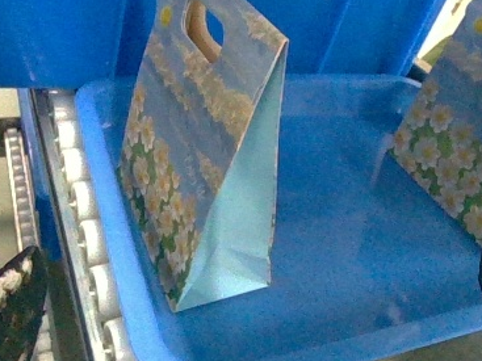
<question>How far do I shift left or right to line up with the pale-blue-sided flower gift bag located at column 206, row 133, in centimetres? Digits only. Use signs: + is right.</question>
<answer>-1.6</answer>
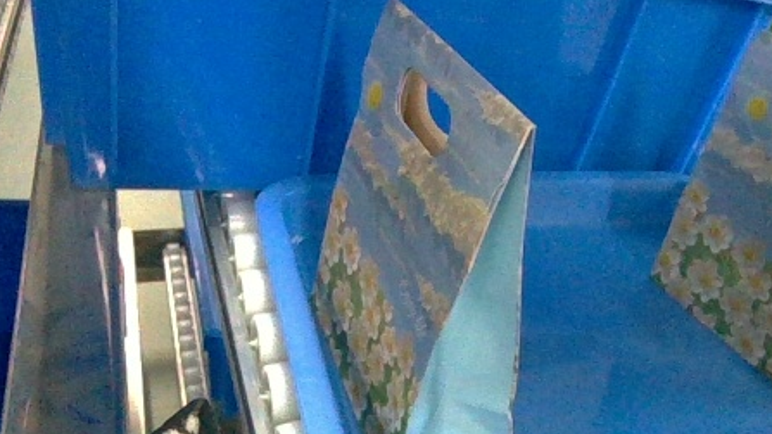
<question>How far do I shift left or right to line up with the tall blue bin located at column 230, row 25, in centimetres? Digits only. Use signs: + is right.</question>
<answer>-11.6</answer>
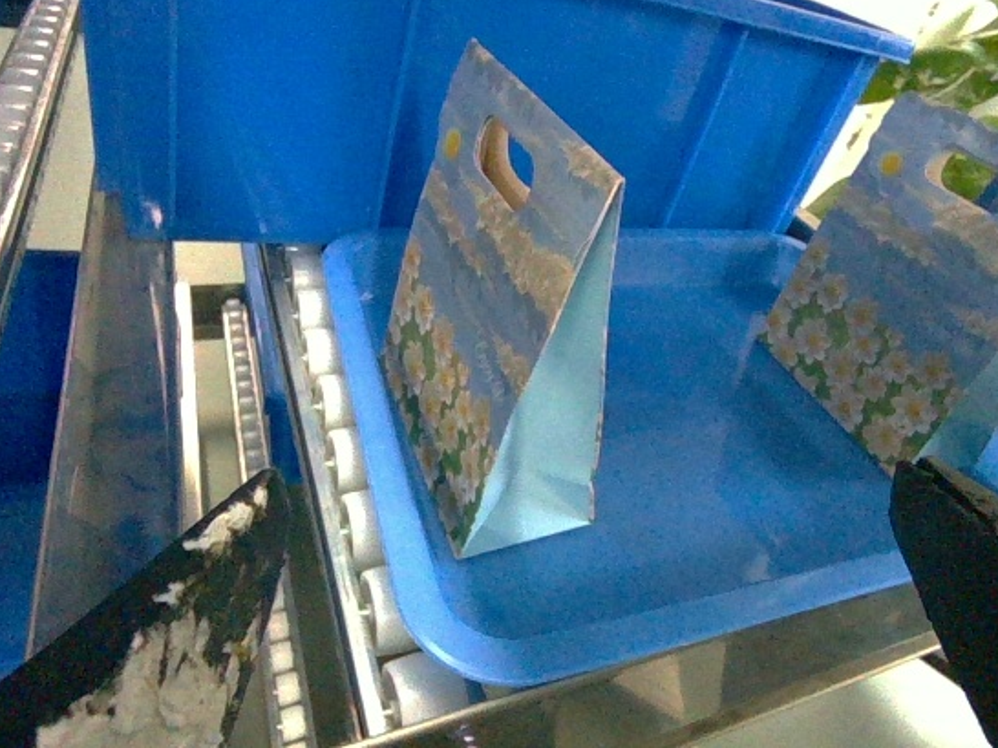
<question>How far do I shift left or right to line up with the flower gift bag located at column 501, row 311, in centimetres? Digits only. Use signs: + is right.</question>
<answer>-1.9</answer>
